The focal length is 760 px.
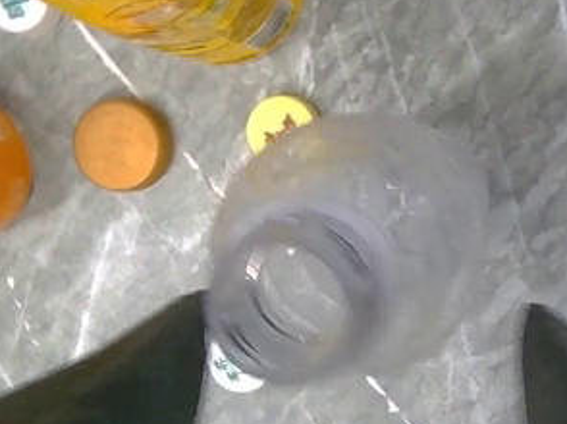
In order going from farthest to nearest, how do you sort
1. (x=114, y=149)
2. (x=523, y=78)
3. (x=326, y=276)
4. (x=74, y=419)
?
1. (x=114, y=149)
2. (x=523, y=78)
3. (x=326, y=276)
4. (x=74, y=419)

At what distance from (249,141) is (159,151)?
0.128 ft

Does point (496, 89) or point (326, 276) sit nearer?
point (326, 276)

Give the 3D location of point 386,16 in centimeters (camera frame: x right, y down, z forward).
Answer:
(4.3, -8.2, 31.4)

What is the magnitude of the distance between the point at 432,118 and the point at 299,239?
8.05 inches

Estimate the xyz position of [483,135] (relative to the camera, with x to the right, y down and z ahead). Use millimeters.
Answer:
(84, -32, 312)

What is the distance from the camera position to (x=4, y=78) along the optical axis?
13.76 inches

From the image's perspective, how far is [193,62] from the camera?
0.33 metres

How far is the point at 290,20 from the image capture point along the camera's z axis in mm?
309

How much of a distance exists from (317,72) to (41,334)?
0.568ft

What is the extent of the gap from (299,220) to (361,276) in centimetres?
1.5

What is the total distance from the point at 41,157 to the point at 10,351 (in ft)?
0.30

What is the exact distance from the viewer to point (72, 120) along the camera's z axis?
346mm

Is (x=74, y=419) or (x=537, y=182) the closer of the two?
(x=74, y=419)

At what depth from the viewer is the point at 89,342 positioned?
0.36 meters

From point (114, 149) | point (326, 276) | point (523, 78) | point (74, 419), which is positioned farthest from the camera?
point (114, 149)

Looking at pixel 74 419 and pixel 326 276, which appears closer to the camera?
pixel 74 419

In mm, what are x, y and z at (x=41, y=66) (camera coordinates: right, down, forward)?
(-103, -63, 346)

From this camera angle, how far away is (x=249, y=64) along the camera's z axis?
0.33 metres

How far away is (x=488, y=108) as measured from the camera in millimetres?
310

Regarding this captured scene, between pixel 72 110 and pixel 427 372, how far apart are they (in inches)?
7.60

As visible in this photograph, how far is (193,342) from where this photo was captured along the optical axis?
140mm

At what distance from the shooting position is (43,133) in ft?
1.15
